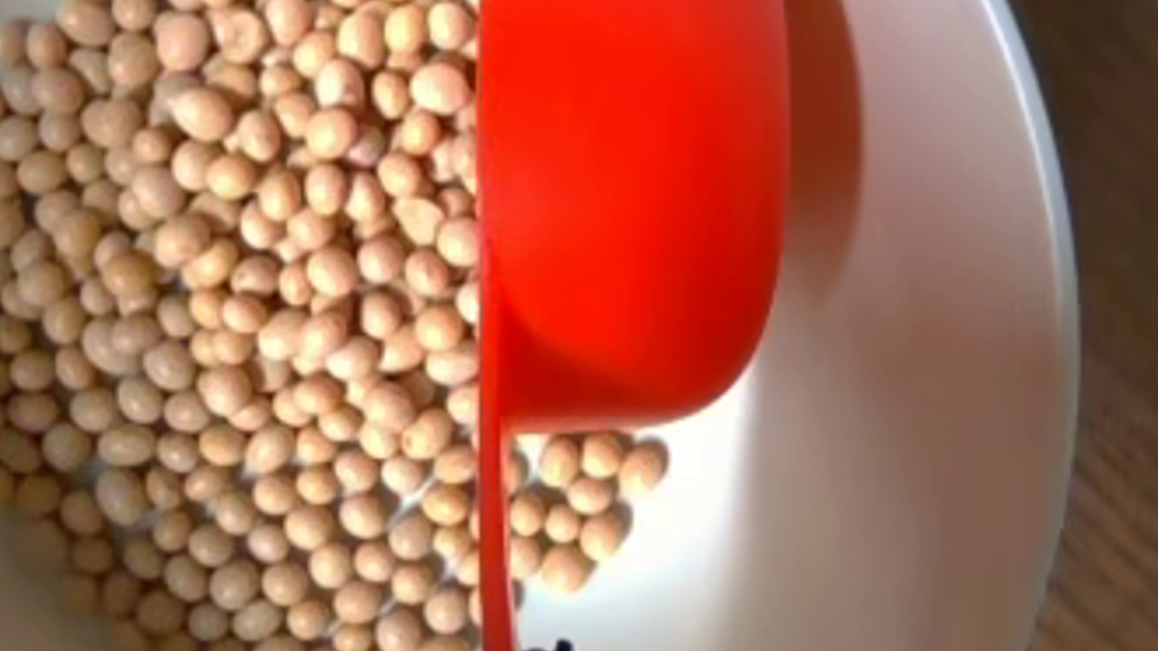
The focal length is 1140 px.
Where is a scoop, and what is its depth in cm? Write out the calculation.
Position in the image: (631, 166)
Edges: (481, 314), (767, 314)
Size in the image = 767 - 481 = 286 px
Actual size ≈ 2.7 cm
Depth = focal length * actual size / size in the image = 1140 * 2.7 / 286 = 10.8 cm
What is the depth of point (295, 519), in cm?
16.9
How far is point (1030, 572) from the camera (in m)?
0.108
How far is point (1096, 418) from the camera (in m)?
0.213
